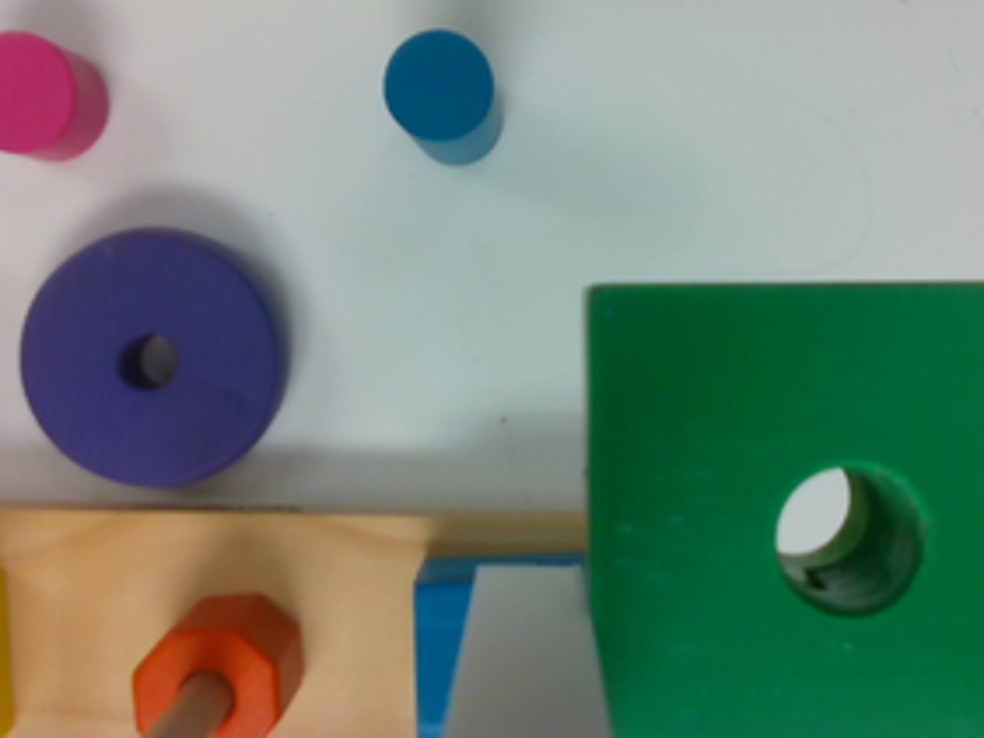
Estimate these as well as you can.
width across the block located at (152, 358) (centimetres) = 7.6
